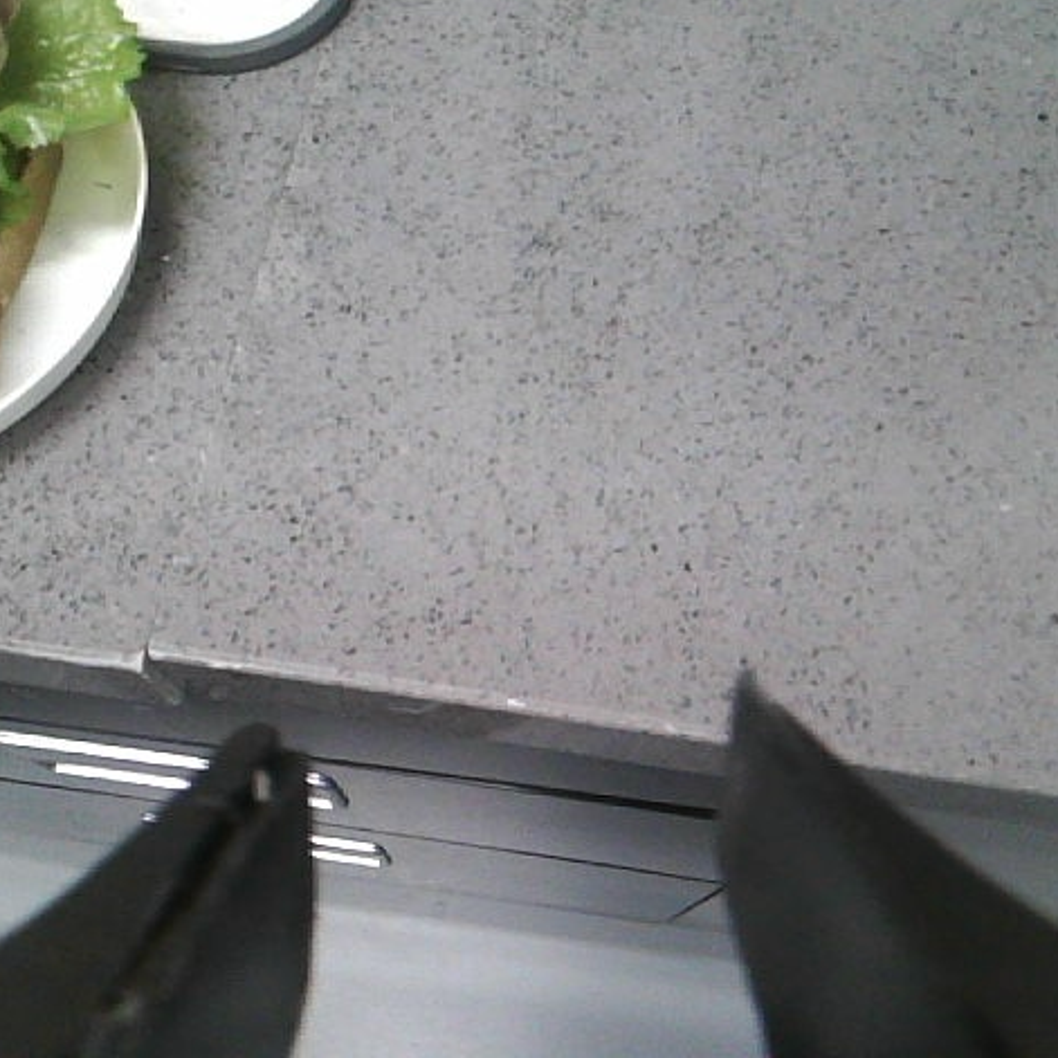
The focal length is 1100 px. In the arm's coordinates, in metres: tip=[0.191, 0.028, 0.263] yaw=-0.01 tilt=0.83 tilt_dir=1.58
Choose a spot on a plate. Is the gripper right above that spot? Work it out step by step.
Plate: at (64, 304)
Where the gripper would land: (536, 943)
Gap right in the image ≈ -0.131 m
Gap up in the image ≈ 0.173 m
Image right, in the arm's axes = (cos(yaw), sin(yaw)) = (cos(-0.01), sin(-0.01)) = (1.000, -0.010)
Image up, in the arm's axes = (-sin(yaw), cos(yaw)) = (0.010, 1.000)
Move = gap right × image right + gap up × image up = -0.131 × (1.000, -0.010) + 0.173 × (0.010, 1.000) = (-0.129, 0.174) m
Target = tip + move = (0.191, 0.028) + (-0.129, 0.174) = (0.062, 0.202) m
Distance to move = √((-0.129)² + 0.174²) = 0.217 m
Lined up (within 0.02 m)? 0.217 ≥ 0.02, so no
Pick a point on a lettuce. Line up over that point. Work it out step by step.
Lettuce: at (75, 57)
Where the gripper would land: (536, 943)
Gap right in the image ≈ -0.123 m
Gap up in the image ≈ 0.233 m
Image right, in the arm's axes = (cos(yaw), sin(yaw)) = (cos(-0.01), sin(-0.01)) = (1.000, -0.010)
Image up, in the arm's axes = (-sin(yaw), cos(yaw)) = (0.010, 1.000)
Move = gap right × image right + gap up × image up = -0.123 × (1.000, -0.010) + 0.233 × (0.010, 1.000) = (-0.121, 0.234) m
Target = tip + move = (0.191, 0.028) + (-0.121, 0.234) = (0.070, 0.262) m
Distance to move = √((-0.121)² + 0.234²) = 0.263 m
Lined up already (within 0.02 m)? 0.263 ≥ 0.02, so no
